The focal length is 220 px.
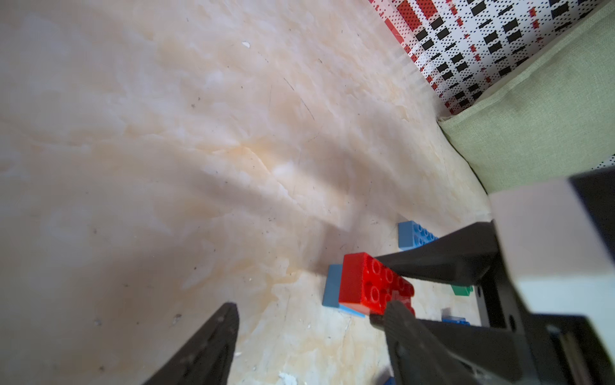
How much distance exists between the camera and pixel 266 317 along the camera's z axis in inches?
5.67

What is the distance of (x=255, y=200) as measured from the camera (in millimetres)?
160

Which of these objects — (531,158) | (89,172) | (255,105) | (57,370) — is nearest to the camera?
(57,370)

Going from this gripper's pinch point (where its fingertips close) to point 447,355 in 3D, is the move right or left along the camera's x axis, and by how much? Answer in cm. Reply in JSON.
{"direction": "right", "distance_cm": 4.0}

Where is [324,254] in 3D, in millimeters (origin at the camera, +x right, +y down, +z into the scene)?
(13, 53, 190)

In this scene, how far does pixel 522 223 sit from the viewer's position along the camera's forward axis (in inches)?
2.69

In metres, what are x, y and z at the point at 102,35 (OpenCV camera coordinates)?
(-0.120, -0.083, 0.124)

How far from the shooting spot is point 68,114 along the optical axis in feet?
0.349

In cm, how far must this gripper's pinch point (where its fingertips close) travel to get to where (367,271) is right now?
6.3

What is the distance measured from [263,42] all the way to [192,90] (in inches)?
3.77

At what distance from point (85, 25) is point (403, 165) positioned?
34.7 cm

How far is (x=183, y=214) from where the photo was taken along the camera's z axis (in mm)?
128

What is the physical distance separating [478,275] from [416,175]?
0.754 feet

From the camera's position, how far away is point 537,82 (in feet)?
1.352

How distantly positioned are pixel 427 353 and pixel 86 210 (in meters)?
0.151

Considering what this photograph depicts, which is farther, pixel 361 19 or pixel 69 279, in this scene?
pixel 361 19

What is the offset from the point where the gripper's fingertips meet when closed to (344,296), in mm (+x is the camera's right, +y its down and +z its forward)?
(23, 17, 51)

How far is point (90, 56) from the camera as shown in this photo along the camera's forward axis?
118 mm

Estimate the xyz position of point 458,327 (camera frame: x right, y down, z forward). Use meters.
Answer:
(0.080, 0.069, 0.117)

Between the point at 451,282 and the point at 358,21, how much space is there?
0.386m

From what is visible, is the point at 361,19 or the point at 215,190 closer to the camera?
the point at 215,190

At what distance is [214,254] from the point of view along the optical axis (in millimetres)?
133

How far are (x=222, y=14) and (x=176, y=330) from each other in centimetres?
21.9

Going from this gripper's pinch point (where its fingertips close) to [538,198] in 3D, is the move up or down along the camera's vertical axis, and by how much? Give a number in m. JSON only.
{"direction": "up", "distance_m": 0.048}

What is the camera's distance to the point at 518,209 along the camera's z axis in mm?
71

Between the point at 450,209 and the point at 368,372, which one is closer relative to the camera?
the point at 368,372

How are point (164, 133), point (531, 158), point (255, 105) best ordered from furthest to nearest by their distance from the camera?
point (531, 158)
point (255, 105)
point (164, 133)
